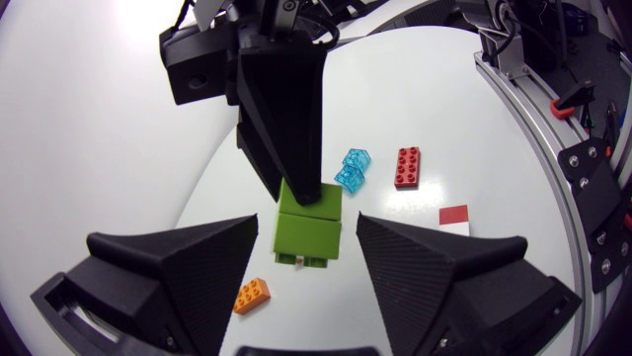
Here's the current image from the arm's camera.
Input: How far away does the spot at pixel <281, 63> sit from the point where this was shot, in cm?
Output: The camera is 11.3 cm from the spot at pixel <281, 63>.
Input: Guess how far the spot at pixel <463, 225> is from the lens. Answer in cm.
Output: It's 16.9 cm away.
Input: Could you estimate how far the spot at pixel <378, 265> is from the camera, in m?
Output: Roughly 0.095 m from the viewpoint.
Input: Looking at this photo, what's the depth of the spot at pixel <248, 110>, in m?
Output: 0.118 m, roughly.
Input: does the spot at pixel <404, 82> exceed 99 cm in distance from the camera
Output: No.
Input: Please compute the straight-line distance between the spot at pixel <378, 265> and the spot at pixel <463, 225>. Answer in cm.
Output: It's about 13.9 cm.
